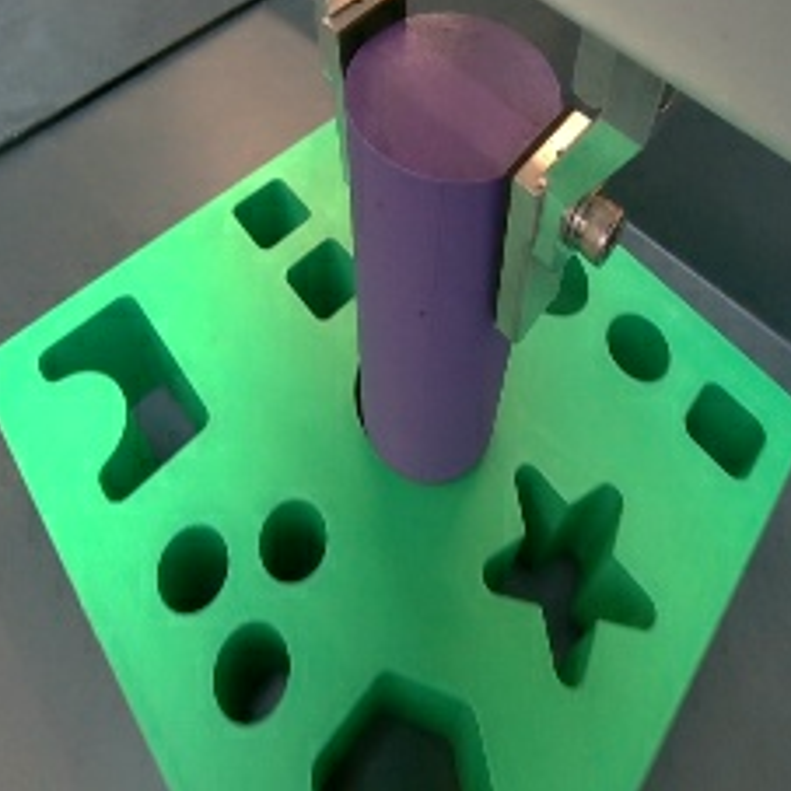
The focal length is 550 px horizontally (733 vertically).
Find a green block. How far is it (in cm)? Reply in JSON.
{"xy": [264, 593], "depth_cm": 16.9}
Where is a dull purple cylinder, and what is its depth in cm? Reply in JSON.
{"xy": [439, 110], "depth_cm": 12.0}
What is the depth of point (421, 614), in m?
0.17
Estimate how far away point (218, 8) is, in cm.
39.7
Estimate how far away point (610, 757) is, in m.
0.16
